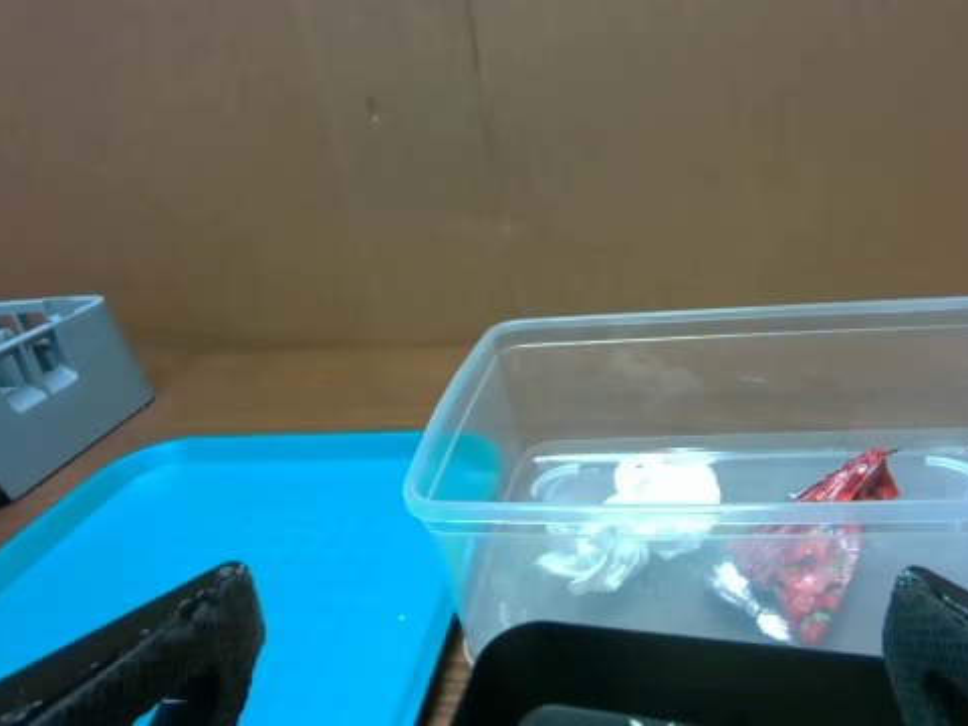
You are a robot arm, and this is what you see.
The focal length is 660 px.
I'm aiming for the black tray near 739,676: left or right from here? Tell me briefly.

I'm going with right.

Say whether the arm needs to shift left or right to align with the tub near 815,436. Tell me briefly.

Right, I think.

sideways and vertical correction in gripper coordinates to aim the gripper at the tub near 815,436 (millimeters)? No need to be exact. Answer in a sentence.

It's 157 millimeters right and 149 millimeters down in the gripper's frame.

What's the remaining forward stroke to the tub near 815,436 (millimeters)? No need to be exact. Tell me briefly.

The tub near 815,436: 293 millimeters.

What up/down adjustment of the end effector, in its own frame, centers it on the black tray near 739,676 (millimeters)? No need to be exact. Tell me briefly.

The gripper should go 147 millimeters down.

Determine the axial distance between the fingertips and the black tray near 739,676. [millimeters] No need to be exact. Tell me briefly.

The black tray near 739,676 is 109 millimeters ahead.

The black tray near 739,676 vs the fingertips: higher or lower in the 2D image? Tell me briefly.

In the 2D image, the black tray near 739,676 appears lower than the fingertips.

